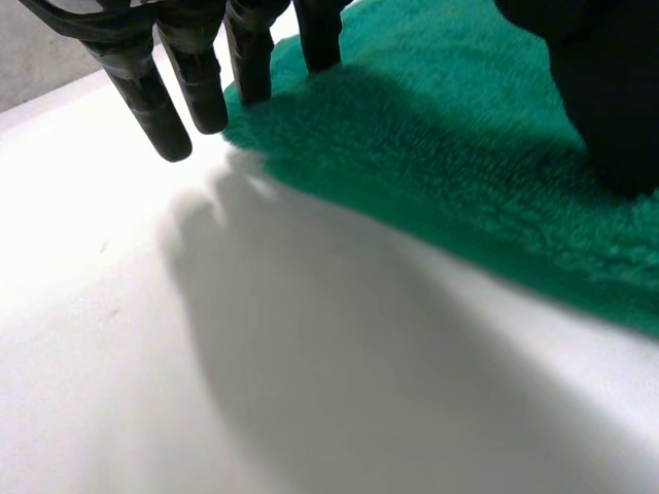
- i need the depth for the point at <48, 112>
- 48.3 cm
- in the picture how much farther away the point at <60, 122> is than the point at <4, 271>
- 15.2 cm
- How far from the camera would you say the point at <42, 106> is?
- 50.5 cm
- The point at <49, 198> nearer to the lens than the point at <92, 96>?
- yep
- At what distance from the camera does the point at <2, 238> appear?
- 32.6 cm
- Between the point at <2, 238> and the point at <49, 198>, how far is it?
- 4.8 cm
